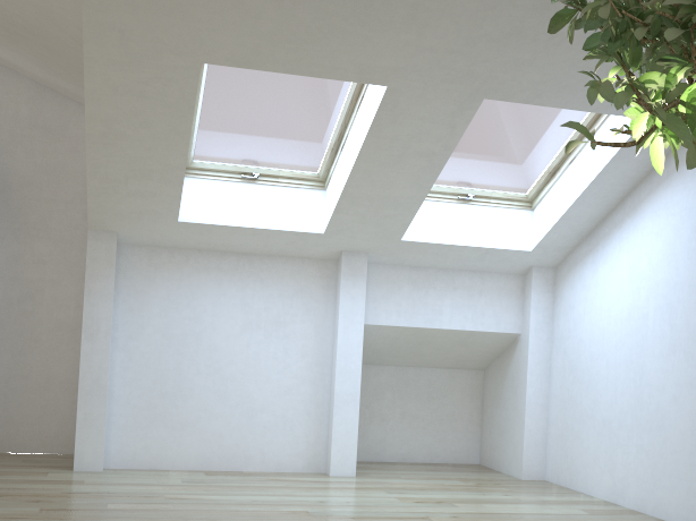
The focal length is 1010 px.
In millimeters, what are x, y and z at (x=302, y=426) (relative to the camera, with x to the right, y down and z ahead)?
(-352, 1279, 7703)

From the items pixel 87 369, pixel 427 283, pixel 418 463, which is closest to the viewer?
pixel 87 369

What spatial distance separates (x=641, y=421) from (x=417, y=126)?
2.45 metres

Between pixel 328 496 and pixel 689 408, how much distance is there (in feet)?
7.76

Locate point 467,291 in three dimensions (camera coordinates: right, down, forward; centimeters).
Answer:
(96, 25, 806)

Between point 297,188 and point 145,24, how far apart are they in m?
2.32

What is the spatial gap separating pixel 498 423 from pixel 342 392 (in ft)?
5.34

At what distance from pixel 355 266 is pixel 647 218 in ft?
7.30

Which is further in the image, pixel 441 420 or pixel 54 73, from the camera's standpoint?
pixel 441 420

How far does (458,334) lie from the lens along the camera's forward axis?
26.7ft

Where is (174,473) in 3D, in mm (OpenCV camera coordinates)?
(-1256, 1546, 7263)

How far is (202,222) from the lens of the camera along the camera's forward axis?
7266 mm

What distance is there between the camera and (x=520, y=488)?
7342 millimetres

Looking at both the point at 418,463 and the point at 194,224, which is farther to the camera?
the point at 418,463

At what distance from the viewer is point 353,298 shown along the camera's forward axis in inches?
303

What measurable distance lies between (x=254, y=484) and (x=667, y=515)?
2769mm

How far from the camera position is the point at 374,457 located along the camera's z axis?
28.4ft

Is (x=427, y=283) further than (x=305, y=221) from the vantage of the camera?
Yes

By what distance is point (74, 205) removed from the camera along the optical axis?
8296mm

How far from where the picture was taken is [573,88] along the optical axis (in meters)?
5.87

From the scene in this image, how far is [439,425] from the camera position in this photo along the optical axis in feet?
28.9

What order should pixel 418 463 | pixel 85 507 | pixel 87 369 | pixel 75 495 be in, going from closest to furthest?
pixel 85 507 → pixel 75 495 → pixel 87 369 → pixel 418 463

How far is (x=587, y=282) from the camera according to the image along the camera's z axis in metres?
7.49
